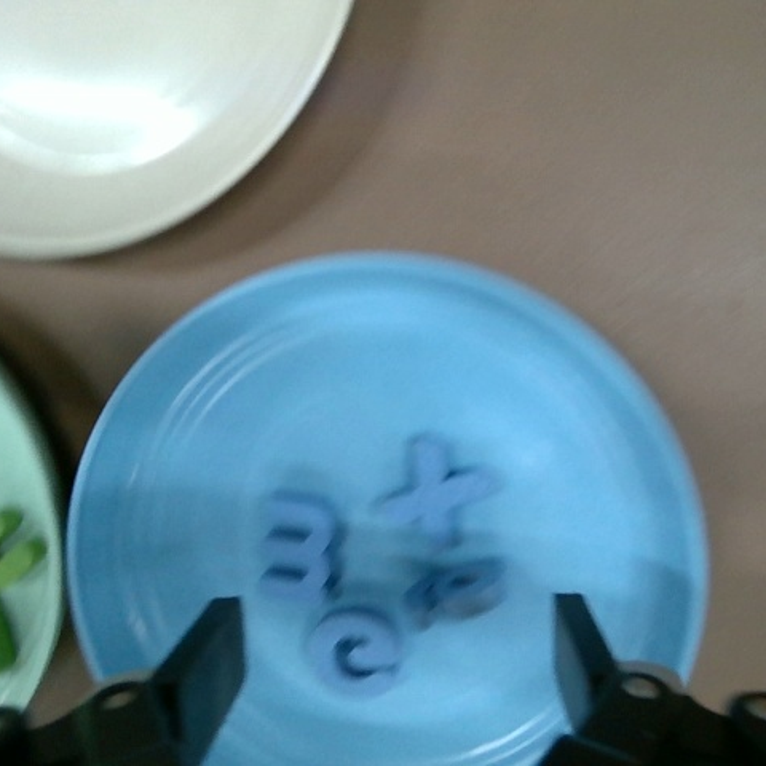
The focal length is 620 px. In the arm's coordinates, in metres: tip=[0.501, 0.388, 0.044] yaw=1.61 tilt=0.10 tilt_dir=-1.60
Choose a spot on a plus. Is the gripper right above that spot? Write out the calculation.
Plus: pixel (433, 487)
Going straight down, the gripper lands at: (419, 550)
Offset right in the picture ~ 0.005 m
Offset up in the picture ~ 0.023 m
Picture right, in the arm's axes = (cos(yaw), sin(yaw)) = (cos(1.61), sin(1.61)) = (-0.039, 0.999)
Picture up, in the arm's axes = (-sin(yaw), cos(yaw)) = (-0.999, -0.039)
Move = offset right * picture right + offset up * picture up = 0.005 * (-0.039, 0.999) + 0.023 * (-0.999, -0.039) = (-0.023, 0.004) m
New position = tip + move = (0.501, 0.388) + (-0.023, 0.004) = (0.478, 0.392) m
Distance to move = sqrt((-0.023)**2 + 0.004**2) = 0.023 m
Lined up (within 0.02 m)? 0.023 >= 0.02, so no
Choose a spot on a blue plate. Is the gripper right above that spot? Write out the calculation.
Blue plate: pixel (629, 414)
Going straight down, the gripper lands at: (419, 550)
Offset right in the picture ~ 0.066 m
Offset up in the picture ~ 0.047 m
Picture right, in the arm's axes = (cos(yaw), sin(yaw)) = (cos(1.61), sin(1.61)) = (-0.039, 0.999)
Picture up, in the arm's axes = (-sin(yaw), cos(yaw)) = (-0.999, -0.039)
Move = offset right * picture right + offset up * picture up = 0.066 * (-0.039, 0.999) + 0.047 * (-0.999, -0.039) = (-0.050, 0.064) m
New position = tip + move = (0.501, 0.388) + (-0.050, 0.064) = (0.451, 0.452) m
Distance to move = sqrt((-0.050)**2 + 0.064**2) = 0.081 m
Lined up (within 0.02 m)? 0.081 >= 0.02, so no
